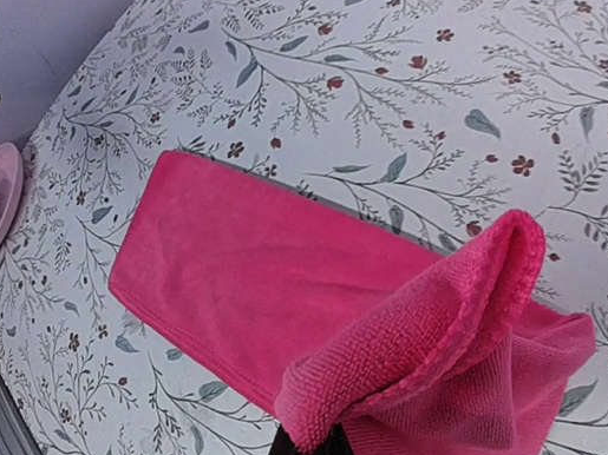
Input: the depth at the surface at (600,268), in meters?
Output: I'd estimate 0.212 meters.
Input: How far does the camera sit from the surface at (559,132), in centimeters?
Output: 25.1 centimeters from the camera.
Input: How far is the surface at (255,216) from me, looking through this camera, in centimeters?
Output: The camera is 31.0 centimeters from the surface at (255,216).
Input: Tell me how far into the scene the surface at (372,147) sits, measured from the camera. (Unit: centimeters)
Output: Its depth is about 30.1 centimeters.
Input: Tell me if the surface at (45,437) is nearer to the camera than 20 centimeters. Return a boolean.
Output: False
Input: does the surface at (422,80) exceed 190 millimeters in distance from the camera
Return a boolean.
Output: True
